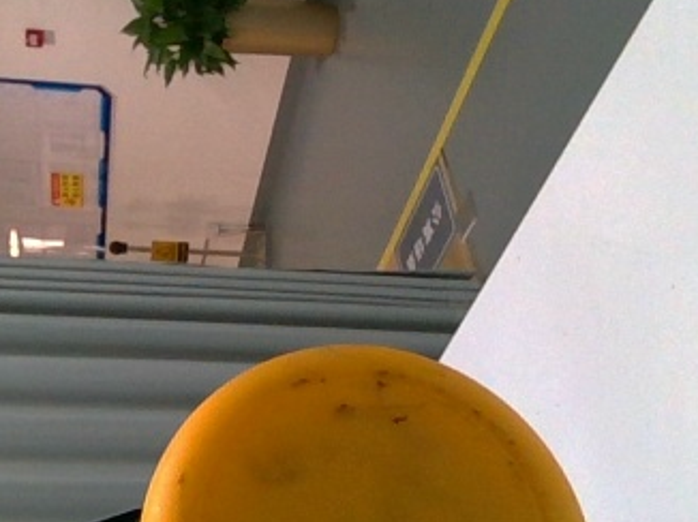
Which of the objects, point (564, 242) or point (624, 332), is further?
point (564, 242)

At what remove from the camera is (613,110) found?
1.788 ft

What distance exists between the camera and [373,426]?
2.82 inches

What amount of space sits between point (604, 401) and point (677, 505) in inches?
3.31

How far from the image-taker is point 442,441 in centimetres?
7.2

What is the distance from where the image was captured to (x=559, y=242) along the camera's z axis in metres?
0.599

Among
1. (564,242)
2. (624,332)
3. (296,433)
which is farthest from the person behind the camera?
(564,242)

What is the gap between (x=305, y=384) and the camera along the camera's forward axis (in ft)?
0.240

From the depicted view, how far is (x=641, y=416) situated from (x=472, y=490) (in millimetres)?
460

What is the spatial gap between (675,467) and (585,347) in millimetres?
108

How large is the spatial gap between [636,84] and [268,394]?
0.498 meters

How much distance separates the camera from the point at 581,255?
1.875 feet

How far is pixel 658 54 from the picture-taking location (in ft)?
1.664

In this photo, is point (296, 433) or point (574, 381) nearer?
point (296, 433)

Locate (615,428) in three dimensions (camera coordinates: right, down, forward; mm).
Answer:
(156, 100, 522)

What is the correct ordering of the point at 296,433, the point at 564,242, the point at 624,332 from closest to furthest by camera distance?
the point at 296,433
the point at 624,332
the point at 564,242

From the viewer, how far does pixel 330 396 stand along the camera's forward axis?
0.073 metres

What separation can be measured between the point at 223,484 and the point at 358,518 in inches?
0.44

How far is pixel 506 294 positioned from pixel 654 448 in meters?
0.206

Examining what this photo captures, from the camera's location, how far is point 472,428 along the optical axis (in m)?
0.074

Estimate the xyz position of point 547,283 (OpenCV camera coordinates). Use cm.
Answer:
(13.5, 1.6, 61.1)

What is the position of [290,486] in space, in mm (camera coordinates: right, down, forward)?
(-5, 18, 68)
